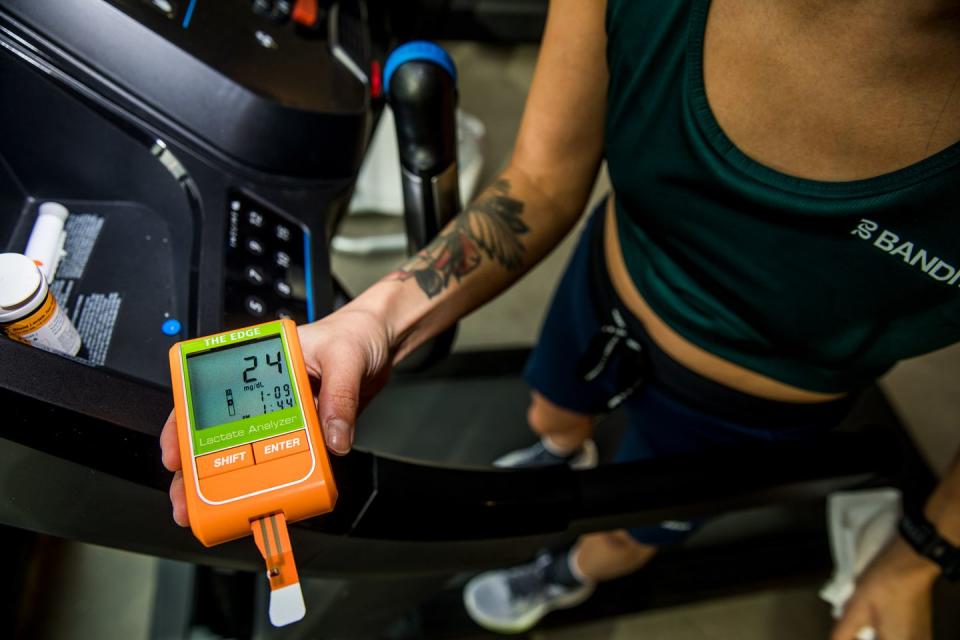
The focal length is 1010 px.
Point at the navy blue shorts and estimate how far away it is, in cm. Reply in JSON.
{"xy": [647, 379], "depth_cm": 107.2}
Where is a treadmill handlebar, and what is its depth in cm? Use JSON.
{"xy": [596, 492], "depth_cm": 91.8}
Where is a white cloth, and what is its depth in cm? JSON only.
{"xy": [857, 537], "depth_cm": 127.7}
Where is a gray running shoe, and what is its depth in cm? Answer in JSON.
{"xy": [549, 457], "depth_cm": 142.9}
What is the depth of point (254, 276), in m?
0.90
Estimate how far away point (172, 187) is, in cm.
92.0
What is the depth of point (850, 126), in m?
0.80
